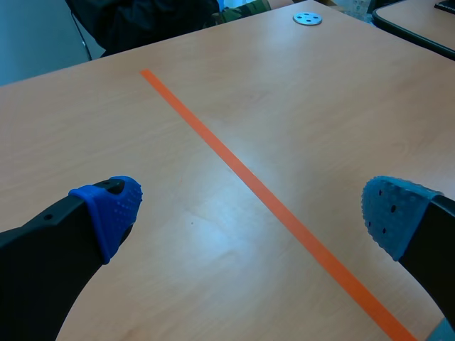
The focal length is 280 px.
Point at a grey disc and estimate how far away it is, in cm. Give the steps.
Pixel: (303, 18)
Endpoints: (293, 18), (321, 18)
Apparent span = 321 - 293 = 28 px
Real span ~ 7.2 cm
Distance from the camera = focal length * real span / apparent span = 280 * 7.2 / 28 = 72.0 cm
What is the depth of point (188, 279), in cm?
29.4
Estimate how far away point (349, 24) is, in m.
0.675
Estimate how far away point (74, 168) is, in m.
0.382
